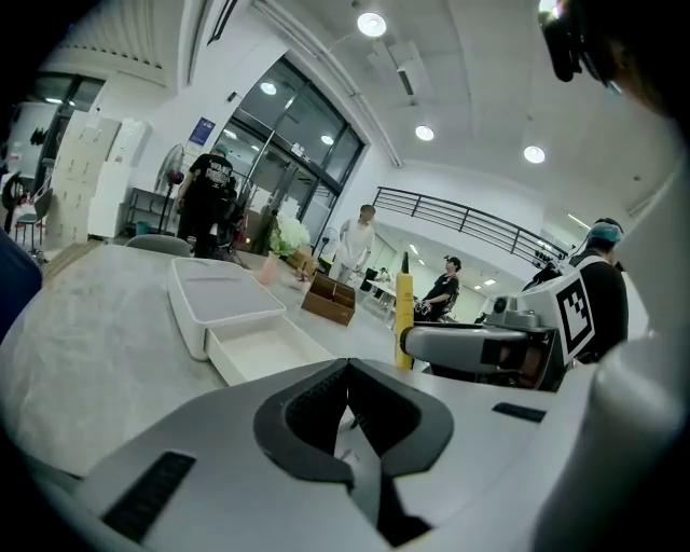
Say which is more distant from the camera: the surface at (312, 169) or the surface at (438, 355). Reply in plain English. That would be the surface at (312, 169).
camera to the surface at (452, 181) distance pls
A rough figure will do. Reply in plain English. The depth is 162 inches.
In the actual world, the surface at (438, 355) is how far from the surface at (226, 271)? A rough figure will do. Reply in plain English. About 19 inches apart.
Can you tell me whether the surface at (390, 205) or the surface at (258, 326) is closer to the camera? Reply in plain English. It's the surface at (258, 326).
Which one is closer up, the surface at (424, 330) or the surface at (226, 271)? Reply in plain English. The closer one is the surface at (424, 330).
